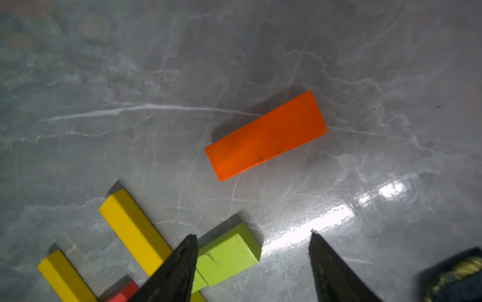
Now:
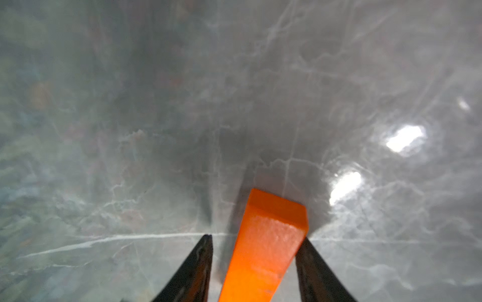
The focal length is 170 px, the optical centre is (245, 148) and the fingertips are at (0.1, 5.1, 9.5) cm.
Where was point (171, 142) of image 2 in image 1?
[227, 25]
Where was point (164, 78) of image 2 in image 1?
out of view
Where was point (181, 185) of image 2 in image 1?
[221, 62]
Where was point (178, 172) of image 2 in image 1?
[222, 50]
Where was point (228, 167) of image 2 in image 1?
[260, 51]
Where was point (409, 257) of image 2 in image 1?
[367, 147]
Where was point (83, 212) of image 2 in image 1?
[130, 77]
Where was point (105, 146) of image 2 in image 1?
[176, 20]
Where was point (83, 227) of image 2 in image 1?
[122, 92]
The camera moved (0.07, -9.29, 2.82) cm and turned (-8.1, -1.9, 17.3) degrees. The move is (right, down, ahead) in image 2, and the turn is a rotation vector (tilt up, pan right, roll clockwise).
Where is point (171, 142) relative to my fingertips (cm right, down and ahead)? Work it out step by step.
Match in image 1: (227, 25)
Lens distortion: small, but non-square pixels can throw off triangulation
Estimated depth ≈ 8.8 cm
Right of the camera = (x - centre x) × depth / focal length = (171 - 245) × 8.8 / 170 = -3.8 cm
Down from the camera = (y - centre y) × depth / focal length = (142 - 148) × 8.8 / 170 = -0.3 cm
Offset = (right, down, depth) - fingertips = (-3.8, -0.3, 8.8) - (0.1, 5.1, 9.5) = (-3.9, -5.4, -0.7) cm
Is that point where the fingertips would close? no
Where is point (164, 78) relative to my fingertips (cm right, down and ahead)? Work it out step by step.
Match in image 1: out of view, so can't triangulate
Estimated depth ≈ 7.6 cm
Right of the camera ≈ -3.7 cm
Down from the camera ≈ -2.9 cm
Offset = (right, down, depth) - fingertips = (-3.7, -2.9, 7.6) - (0.1, 5.1, 9.5) = (-3.8, -8.0, -1.9) cm
Is that point where the fingertips would close? no
